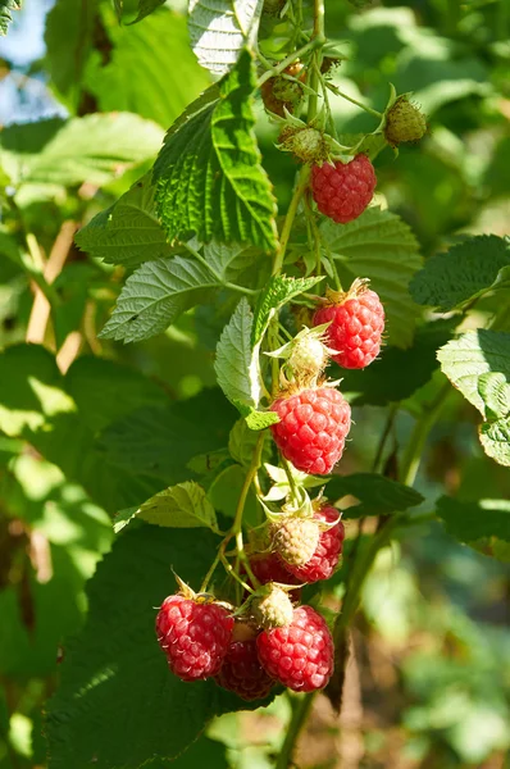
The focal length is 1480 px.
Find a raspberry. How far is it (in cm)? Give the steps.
Pixel: (312, 428)
Endpoints: (308, 472), (318, 387)
Size in pixels = √((318 − 308)² + (472 − 387)²) = 86 px
Actual size ≈ 2.0 cm
Depth = focal length × actual size ÷ size in pixels = 1480 × 2.0 ÷ 86 = 34.4 cm
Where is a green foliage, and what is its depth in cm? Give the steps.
Pixel: (215, 168)
Endpoints: (215, 237), (246, 53)
Size in pixels = √((246 − 215)² + (237 − 53)²) = 187 px
Actual size ≈ 4.3 cm
Depth = focal length × actual size ÷ size in pixels = 1480 × 4.3 ÷ 187 = 34.0 cm
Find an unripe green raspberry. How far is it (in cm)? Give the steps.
Pixel: (404, 122)
Endpoints: (395, 146), (406, 96)
Size in pixels = √((406 − 395)² + (146 − 96)²) = 51 px
Actual size ≈ 1.3 cm
Depth = focal length × actual size ÷ size in pixels = 1480 × 1.3 ÷ 51 = 37.7 cm
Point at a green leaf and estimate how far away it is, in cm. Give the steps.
Pixel: (132, 661)
Endpoints: (106, 767), (163, 531)
Size in pixels = √((163 − 106)² + (767 − 531)²) = 243 px
Actual size ≈ 7.0 cm
Depth = focal length × actual size ÷ size in pixels = 1480 × 7.0 ÷ 243 = 42.6 cm
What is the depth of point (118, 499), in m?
0.514
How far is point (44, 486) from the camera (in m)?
0.541
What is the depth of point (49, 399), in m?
0.528
